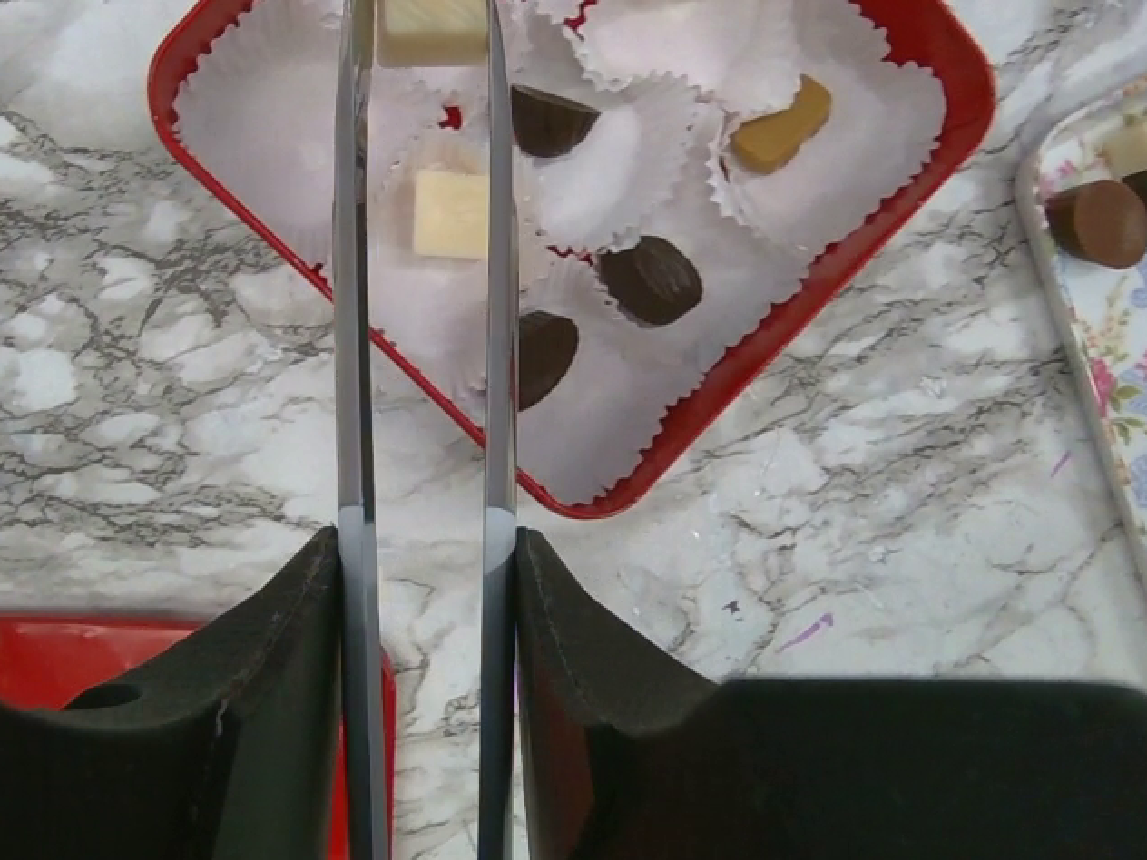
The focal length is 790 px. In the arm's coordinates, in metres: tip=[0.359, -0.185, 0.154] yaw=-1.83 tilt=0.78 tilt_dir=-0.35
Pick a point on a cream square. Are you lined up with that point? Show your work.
Cream square: pixel (449, 215)
Spot straight below the gripper: (410, 460)
Offset right in the picture ≈ 0.012 m
Offset up in the picture ≈ 0.083 m
Picture right, in the arm's axes = (cos(yaw), sin(yaw)) = (cos(-1.83), sin(-1.83)) = (-0.256, -0.967)
Picture up, in the arm's axes = (-sin(yaw), cos(yaw)) = (0.967, -0.256)
Move = offset right · picture right + offset up · picture up = 0.012 · (-0.256, -0.967) + 0.083 · (0.967, -0.256) = (0.077, -0.033) m
Target = tip + move = (0.359, -0.185) + (0.077, -0.033) = (0.436, -0.218) m
Length of the move = √(0.077² + (-0.033)²) = 0.084 m
Lined up (within 0.02 m)? 0.084 ≥ 0.02, so no
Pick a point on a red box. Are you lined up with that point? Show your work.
Red box: pixel (755, 349)
Spot straight below the gripper: (410, 460)
Offset right in the picture ≈ 0.105 m
Offset up in the picture ≈ 0.039 m
Picture right, in the arm's axes = (cos(yaw), sin(yaw)) = (cos(-1.83), sin(-1.83)) = (-0.256, -0.967)
Picture up, in the arm's axes = (-sin(yaw), cos(yaw)) = (0.967, -0.256)
Move = offset right · picture right + offset up · picture up = 0.105 · (-0.256, -0.967) + 0.039 · (0.967, -0.256) = (0.011, -0.112) m
Target = tip + move = (0.359, -0.185) + (0.011, -0.112) = (0.370, -0.297) m
Length of the move = √(0.011² + (-0.112)²) = 0.113 m
Lined up (within 0.02 m)? 0.113 ≥ 0.02, so no
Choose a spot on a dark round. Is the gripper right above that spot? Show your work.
Dark round: pixel (650, 278)
Spot straight below the gripper: (410, 460)
Offset right in the picture ≈ 0.079 m
Offset up in the picture ≈ 0.063 m
Picture right, in the arm's axes = (cos(yaw), sin(yaw)) = (cos(-1.83), sin(-1.83)) = (-0.256, -0.967)
Picture up, in the arm's axes = (-sin(yaw), cos(yaw)) = (0.967, -0.256)
Move = offset right · picture right + offset up · picture up = 0.079 · (-0.256, -0.967) + 0.063 · (0.967, -0.256) = (0.041, -0.093) m
Target = tip + move = (0.359, -0.185) + (0.041, -0.093) = (0.400, -0.278) m
Length of the move = √(0.041² + (-0.093)²) = 0.102 m
Lined up (within 0.02 m)? 0.102 ≥ 0.02, so no
